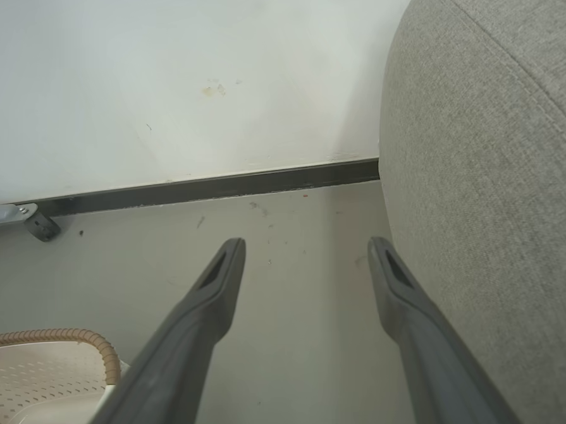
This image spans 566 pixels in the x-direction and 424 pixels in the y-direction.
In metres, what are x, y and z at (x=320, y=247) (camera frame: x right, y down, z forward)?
(0.063, 0.057, 0.498)

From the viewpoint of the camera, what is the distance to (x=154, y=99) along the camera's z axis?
0.50m

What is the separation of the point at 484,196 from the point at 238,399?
14.79 inches

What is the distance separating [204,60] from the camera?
44.6cm

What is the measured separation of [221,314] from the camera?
0.280 ft

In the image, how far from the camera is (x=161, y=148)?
569mm

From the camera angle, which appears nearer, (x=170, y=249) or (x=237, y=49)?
(x=237, y=49)

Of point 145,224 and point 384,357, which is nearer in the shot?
point 384,357

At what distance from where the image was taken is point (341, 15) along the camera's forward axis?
380 millimetres

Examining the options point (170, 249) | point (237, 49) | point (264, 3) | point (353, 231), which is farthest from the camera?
point (170, 249)

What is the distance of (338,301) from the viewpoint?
429 mm

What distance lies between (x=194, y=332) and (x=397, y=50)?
30.2 cm

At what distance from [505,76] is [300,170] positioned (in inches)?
17.00

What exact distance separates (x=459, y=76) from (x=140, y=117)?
486 mm

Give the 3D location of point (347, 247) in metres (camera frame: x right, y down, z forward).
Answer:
(0.104, 0.055, 0.484)

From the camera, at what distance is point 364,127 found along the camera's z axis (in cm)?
48.7

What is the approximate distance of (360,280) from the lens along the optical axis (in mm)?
441

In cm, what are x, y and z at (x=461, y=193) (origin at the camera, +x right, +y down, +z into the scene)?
(9.0, -1.0, 14.7)

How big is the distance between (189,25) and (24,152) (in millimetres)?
421

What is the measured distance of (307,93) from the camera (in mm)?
458

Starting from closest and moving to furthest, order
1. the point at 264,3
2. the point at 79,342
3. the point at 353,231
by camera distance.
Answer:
the point at 79,342, the point at 264,3, the point at 353,231

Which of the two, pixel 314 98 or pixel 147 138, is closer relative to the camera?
pixel 314 98

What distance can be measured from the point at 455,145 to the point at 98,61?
1.615 feet
